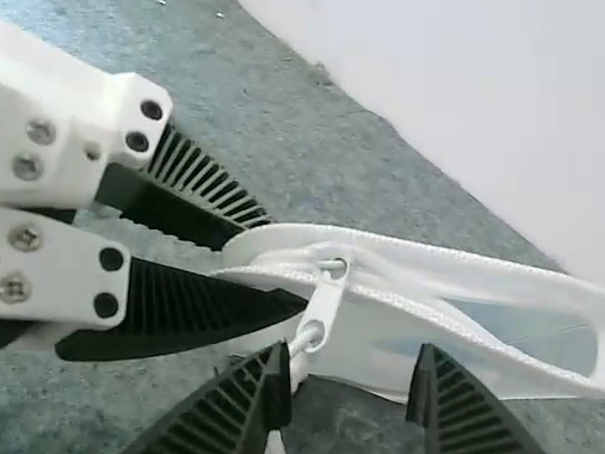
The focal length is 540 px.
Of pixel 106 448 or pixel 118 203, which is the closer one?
pixel 118 203

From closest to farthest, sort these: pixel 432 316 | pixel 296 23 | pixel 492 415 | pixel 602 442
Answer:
1. pixel 492 415
2. pixel 432 316
3. pixel 602 442
4. pixel 296 23

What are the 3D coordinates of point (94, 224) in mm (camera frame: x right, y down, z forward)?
(-136, -2, 366)

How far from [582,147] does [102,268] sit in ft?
1.46

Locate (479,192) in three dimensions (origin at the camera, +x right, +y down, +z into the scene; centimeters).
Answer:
(17.8, -3.5, 53.6)

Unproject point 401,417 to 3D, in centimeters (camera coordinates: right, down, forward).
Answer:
(6.1, 11.7, 32.4)

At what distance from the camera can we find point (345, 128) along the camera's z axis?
21.63 inches

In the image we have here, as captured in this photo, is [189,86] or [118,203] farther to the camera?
[189,86]

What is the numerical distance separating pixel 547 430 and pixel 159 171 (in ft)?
1.05

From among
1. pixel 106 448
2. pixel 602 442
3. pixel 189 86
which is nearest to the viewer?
pixel 106 448

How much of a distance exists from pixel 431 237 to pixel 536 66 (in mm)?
180

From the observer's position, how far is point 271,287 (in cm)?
18.2

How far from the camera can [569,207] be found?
48.4 centimetres

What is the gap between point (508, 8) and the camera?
0.48m

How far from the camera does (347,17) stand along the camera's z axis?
0.61m

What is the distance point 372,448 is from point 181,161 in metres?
0.21

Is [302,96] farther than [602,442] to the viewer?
Yes

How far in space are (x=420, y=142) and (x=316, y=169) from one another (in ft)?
0.49

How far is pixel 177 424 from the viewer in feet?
0.32

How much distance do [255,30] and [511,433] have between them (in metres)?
0.62

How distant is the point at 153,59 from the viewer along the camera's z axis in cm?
52.9

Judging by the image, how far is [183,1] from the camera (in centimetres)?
63.7

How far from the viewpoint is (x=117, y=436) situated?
0.27 metres
